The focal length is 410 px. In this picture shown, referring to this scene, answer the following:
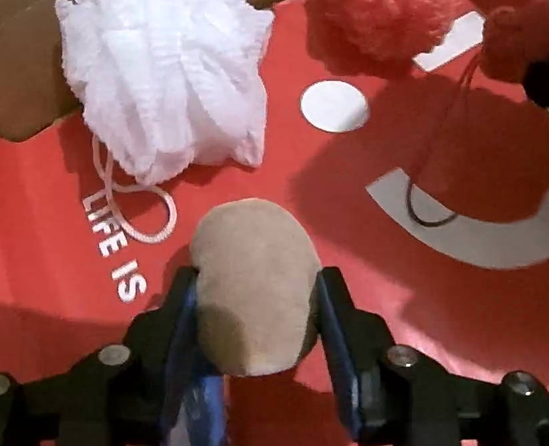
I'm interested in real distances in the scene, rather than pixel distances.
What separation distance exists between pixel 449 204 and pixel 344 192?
0.152ft

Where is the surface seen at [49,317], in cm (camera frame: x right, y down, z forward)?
(-9.2, 4.2, 14.9)

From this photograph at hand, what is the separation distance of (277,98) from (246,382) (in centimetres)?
12.6

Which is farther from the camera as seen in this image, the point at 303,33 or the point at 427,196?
the point at 303,33

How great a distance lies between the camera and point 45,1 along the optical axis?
136mm

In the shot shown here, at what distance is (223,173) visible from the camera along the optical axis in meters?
0.17

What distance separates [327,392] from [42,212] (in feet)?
0.49

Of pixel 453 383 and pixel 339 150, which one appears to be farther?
pixel 339 150

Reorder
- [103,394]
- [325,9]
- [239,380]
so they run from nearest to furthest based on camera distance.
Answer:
[103,394] → [239,380] → [325,9]

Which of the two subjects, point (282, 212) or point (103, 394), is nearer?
point (103, 394)

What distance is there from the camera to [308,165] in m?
0.17

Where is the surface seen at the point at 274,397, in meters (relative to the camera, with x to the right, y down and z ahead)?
(0.000, 0.065, 0.142)

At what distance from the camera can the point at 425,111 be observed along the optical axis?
7.15 inches

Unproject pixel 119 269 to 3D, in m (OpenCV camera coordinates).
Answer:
(-0.065, 0.021, 0.164)

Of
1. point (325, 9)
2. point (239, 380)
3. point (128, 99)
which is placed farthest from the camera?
point (325, 9)

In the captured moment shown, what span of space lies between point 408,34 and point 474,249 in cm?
9.9

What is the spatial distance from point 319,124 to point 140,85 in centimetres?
8.8

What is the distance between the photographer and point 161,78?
123mm

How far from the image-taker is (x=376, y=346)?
87 millimetres

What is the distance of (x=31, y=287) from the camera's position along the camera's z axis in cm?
15.0

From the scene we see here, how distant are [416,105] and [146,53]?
0.417ft

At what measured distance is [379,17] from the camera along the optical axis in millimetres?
161

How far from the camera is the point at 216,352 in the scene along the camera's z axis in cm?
10.4
